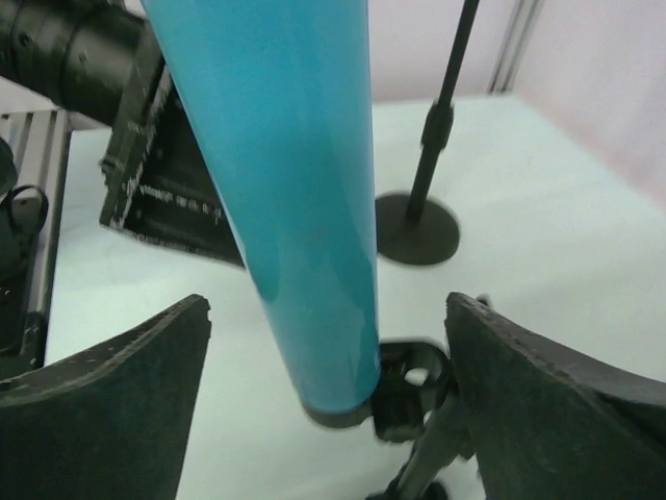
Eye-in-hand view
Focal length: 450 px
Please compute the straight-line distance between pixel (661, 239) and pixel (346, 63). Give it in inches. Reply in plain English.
Pixel (661, 239) and pixel (346, 63) sit about 23.5 inches from each other.
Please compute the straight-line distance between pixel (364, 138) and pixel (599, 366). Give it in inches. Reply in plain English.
Pixel (364, 138) and pixel (599, 366) sit about 2.6 inches from each other.
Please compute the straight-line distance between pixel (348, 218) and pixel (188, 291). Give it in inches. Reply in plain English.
Pixel (348, 218) and pixel (188, 291) sit about 13.7 inches from each other.
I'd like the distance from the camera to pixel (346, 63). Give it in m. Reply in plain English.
In this image, the depth of pixel (346, 63) is roughly 0.074 metres.
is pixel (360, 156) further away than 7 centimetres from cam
Yes.
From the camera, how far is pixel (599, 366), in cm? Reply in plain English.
From the lens, pixel (599, 366) is about 8.9 centimetres away.
